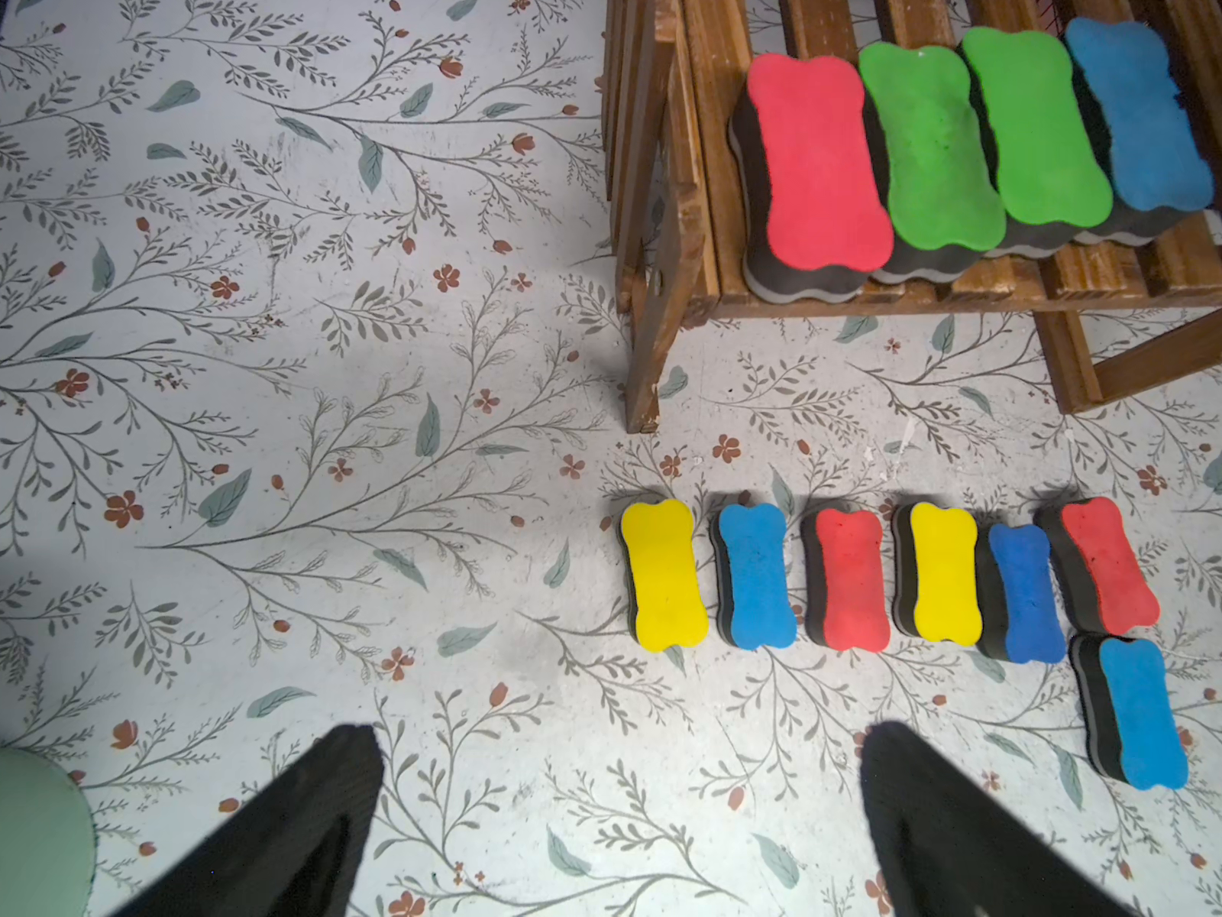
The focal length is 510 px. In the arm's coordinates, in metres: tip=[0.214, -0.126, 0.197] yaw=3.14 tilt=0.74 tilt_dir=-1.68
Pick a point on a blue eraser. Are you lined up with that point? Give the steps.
Blue eraser: at (1140, 118)
Going straight down, the gripper lands at: (578, 658)
Error right in the image: about 0.168 m
Error up in the image: about 0.161 m
Image right, in the arm's axes = (cos(yaw), sin(yaw)) = (cos(3.14), sin(3.14)) = (-1.000, 0.002)
Image up, in the arm's axes = (-sin(yaw), cos(yaw)) = (-0.002, -1.000)
Move = error right * image right + error up * image up = 0.168 * (-1.000, 0.002) + 0.161 * (-0.002, -1.000) = (-0.168, -0.161) m
Goal = tip + move = (0.214, -0.126) + (-0.168, -0.161) = (0.046, -0.287) m
Distance to move = sqrt((-0.168)^2 + (-0.161)^2) = 0.233 m
Lined up (within 0.02 m)? 0.233 >= 0.02, so no
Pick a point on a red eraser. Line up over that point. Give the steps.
Red eraser: at (816, 166)
Going straight down, the gripper lands at: (578, 658)
Error right in the image: about 0.061 m
Error up in the image: about 0.138 m
Image right, in the arm's axes = (cos(yaw), sin(yaw)) = (cos(3.14), sin(3.14)) = (-1.000, 0.002)
Image up, in the arm's axes = (-sin(yaw), cos(yaw)) = (-0.002, -1.000)
Move = error right * image right + error up * image up = 0.061 * (-1.000, 0.002) + 0.138 * (-0.002, -1.000) = (-0.061, -0.138) m
Goal = tip + move = (0.214, -0.126) + (-0.061, -0.138) = (0.153, -0.264) m
Distance to move = sqrt((-0.061)^2 + (-0.138)^2) = 0.151 m
Lined up before the move (within 0.02 m)? 0.151 >= 0.02, so no
